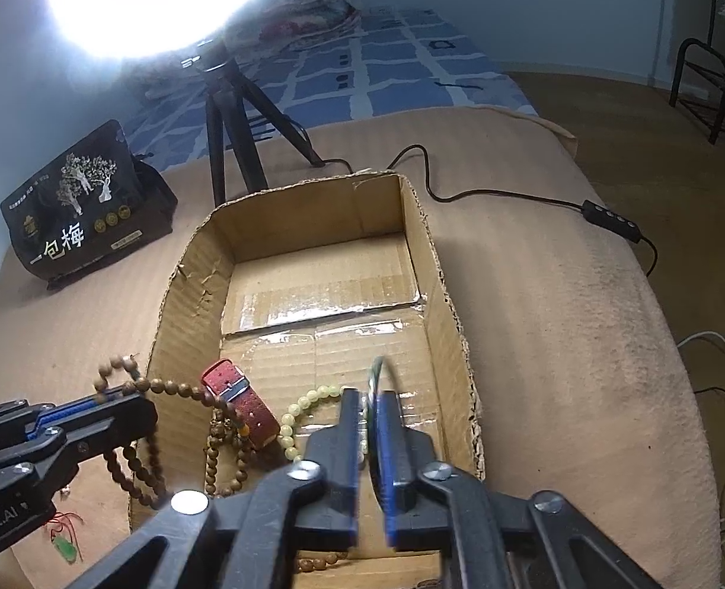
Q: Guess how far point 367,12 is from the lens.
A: Approximately 113.2 centimetres.
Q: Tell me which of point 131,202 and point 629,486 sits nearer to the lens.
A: Point 629,486 is in front.
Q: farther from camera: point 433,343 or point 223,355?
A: Point 223,355 sits farther back.
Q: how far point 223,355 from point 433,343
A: Straight line: 15.7 centimetres.
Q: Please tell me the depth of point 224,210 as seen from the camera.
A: It's roughly 28.1 centimetres from the lens.
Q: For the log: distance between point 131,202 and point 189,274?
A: Approximately 18.0 centimetres.
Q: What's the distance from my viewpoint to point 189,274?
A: It's 25.8 centimetres away.
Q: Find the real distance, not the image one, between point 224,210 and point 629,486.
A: I get 35.9 centimetres.
